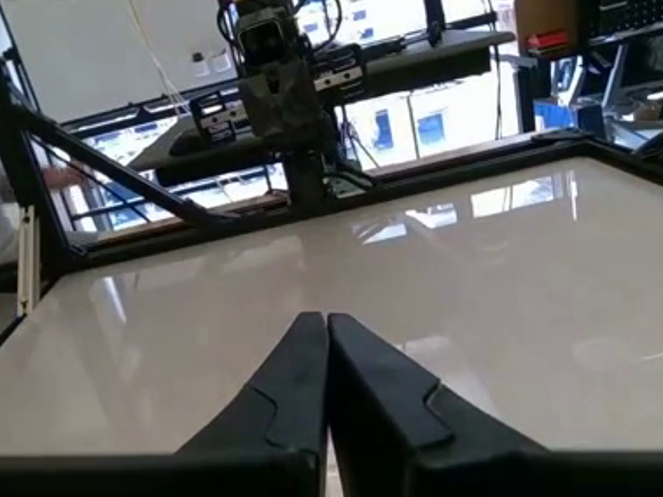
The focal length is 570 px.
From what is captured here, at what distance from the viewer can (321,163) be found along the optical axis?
2.438 feet

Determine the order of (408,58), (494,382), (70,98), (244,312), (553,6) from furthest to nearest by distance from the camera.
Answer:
(70,98), (553,6), (408,58), (244,312), (494,382)

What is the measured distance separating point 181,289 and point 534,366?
1.262 feet

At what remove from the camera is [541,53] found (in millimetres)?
2294

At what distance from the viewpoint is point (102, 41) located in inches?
99.38

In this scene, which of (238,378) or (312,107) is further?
(312,107)

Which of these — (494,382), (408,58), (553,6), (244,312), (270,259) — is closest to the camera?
(494,382)

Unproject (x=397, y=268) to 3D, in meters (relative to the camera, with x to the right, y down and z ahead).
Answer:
(0.063, 0.019, 0.568)

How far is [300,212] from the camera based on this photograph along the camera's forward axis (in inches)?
30.05

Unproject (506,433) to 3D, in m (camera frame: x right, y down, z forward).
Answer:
(0.019, 0.021, 0.066)

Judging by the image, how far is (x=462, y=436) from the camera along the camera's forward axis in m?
0.064

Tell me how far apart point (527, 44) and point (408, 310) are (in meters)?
2.106

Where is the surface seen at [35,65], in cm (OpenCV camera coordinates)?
(-142.5, -88.3, 259.2)

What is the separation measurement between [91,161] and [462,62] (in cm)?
68.3

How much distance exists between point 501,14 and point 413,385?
2.552 metres

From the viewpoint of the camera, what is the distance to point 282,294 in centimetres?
56.4

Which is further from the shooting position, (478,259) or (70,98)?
(70,98)

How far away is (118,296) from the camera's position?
648 mm

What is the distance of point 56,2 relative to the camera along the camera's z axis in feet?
8.069

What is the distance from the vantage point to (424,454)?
0.198 ft

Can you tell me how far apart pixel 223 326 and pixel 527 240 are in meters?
0.302

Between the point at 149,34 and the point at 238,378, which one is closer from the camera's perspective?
the point at 238,378

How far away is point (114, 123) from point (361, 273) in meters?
2.439
